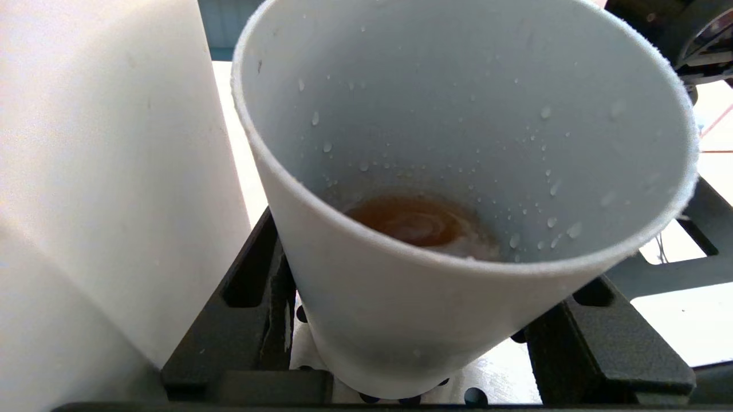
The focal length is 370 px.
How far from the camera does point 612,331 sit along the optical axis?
0.077m

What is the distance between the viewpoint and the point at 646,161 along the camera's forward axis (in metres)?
0.069

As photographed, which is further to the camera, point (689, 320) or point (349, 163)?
point (689, 320)

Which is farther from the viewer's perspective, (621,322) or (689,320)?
(689,320)

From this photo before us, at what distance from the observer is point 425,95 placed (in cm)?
11.2

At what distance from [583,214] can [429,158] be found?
5.4 cm

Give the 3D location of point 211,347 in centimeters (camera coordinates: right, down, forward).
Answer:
(-3.1, 2.7, 7.3)

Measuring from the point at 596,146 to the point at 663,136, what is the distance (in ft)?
0.056

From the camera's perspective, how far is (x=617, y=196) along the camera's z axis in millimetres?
74

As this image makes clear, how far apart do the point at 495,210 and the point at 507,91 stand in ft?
0.120

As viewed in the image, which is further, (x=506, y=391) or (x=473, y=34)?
(x=506, y=391)

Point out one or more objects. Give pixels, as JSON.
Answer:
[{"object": "cup", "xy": [401, 320]}, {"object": "little brown liquid", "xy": [418, 221]}]

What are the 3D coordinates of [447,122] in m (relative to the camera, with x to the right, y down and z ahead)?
(0.025, -0.028, 0.116)

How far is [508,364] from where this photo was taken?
0.193 m

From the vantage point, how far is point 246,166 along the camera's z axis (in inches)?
11.74

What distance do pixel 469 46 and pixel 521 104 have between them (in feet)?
0.069

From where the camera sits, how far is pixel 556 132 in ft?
0.309

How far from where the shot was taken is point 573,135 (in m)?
0.090
